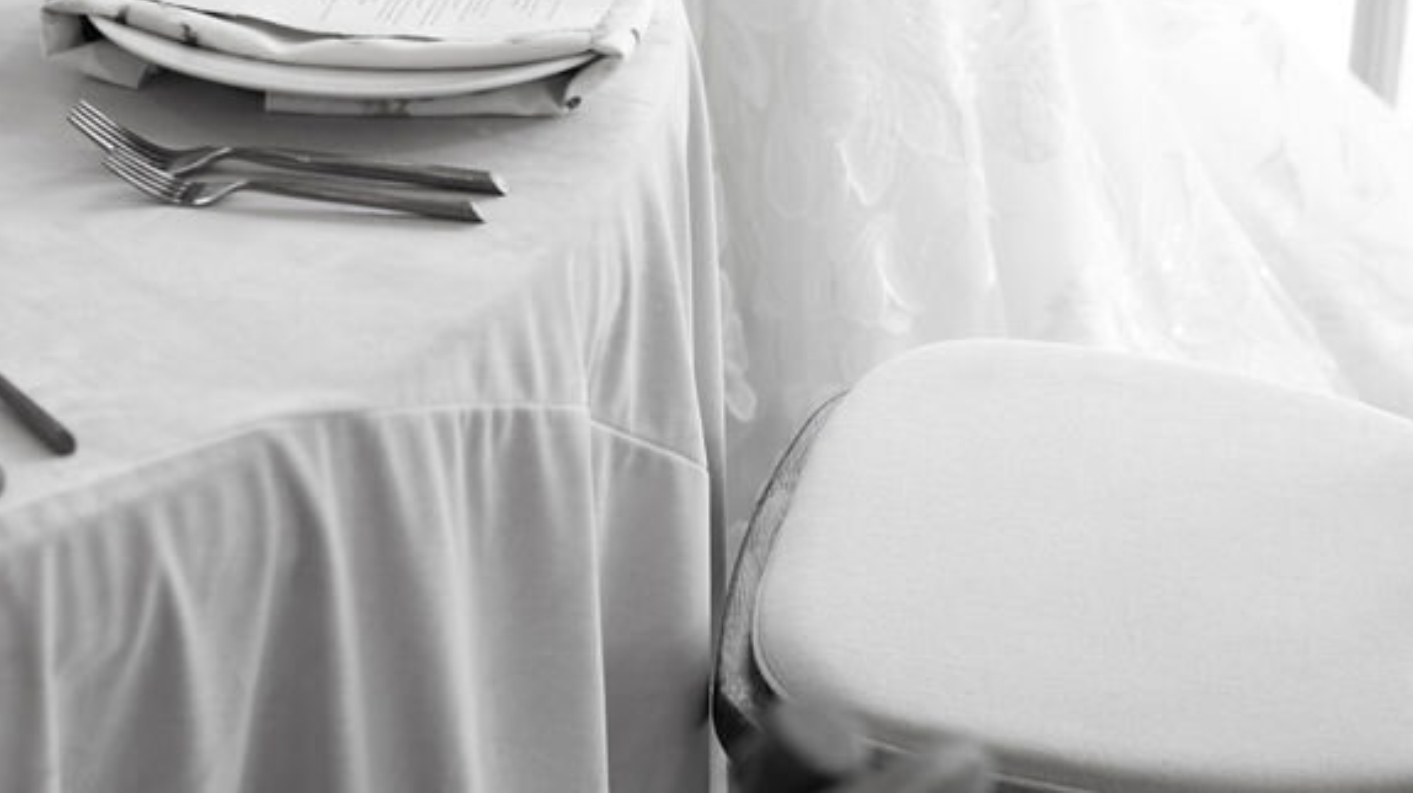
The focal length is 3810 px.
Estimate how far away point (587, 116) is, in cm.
180.7
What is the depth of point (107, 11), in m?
1.821
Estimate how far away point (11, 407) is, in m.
1.553
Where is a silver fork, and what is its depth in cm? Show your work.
Position in the image: (272, 156)
Edge pixels: (70, 124), (503, 190)
Span in pixels = √((503 - 70)² + (190 - 124)²) = 438 px
Physical span ≈ 20.0 cm
Distance from the camera = focal length · physical span / span in pixels = 3810 · 20.0 / 438 = 174.0 cm
